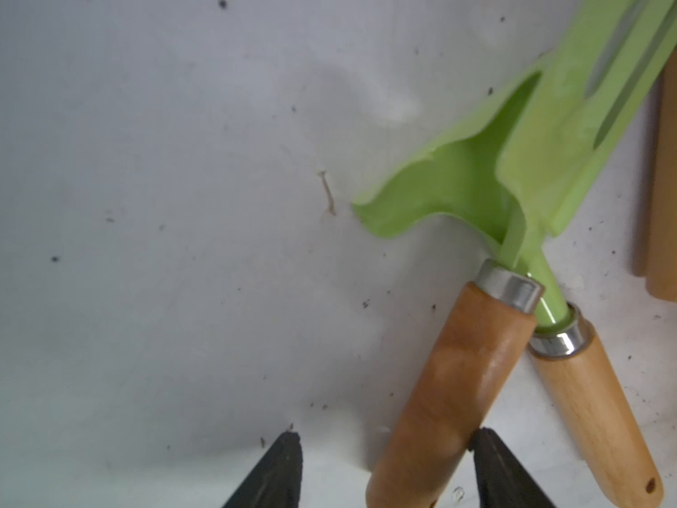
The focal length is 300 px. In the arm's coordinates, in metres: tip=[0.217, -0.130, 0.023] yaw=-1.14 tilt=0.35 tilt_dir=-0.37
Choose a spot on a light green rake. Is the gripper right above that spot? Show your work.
Light green rake: pixel (441, 397)
Going straight down, the gripper lands at: (370, 417)
Error right in the image ≈ 0.017 m
Error up in the image ≈ 0.018 m
Image right, in the arm's axes = (cos(yaw), sin(yaw)) = (cos(-1.14), sin(-1.14)) = (0.418, -0.909)
Image up, in the arm's axes = (-sin(yaw), cos(yaw)) = (0.909, 0.418)
Move = error right × image right + error up × image up = 0.017 × (0.418, -0.909) + 0.018 × (0.909, 0.418) = (0.023, -0.008) m
Goal = tip + move = (0.217, -0.130) + (0.023, -0.008) = (0.240, -0.138) m
Length of the move = √(0.023² + (-0.008)²) = 0.024 m
Lined up (within 0.02 m)? 0.024 ≥ 0.02, so no
